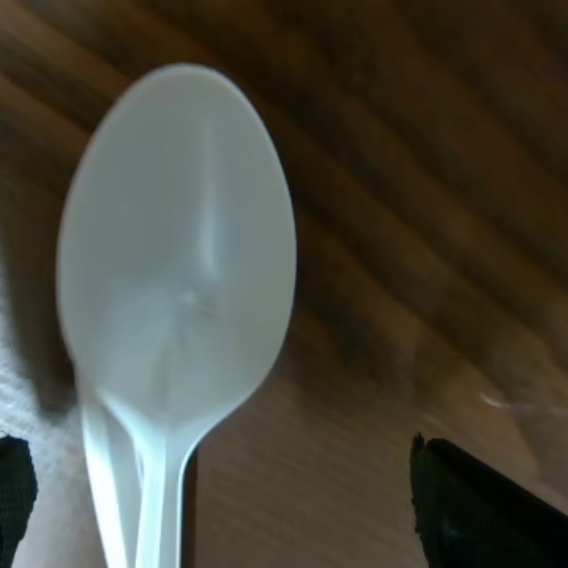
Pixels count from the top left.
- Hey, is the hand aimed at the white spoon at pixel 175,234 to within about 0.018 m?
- no
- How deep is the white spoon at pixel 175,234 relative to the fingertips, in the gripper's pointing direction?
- about 7 mm
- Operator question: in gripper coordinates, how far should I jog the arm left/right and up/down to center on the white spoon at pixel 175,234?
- left by 6 mm / up by 43 mm
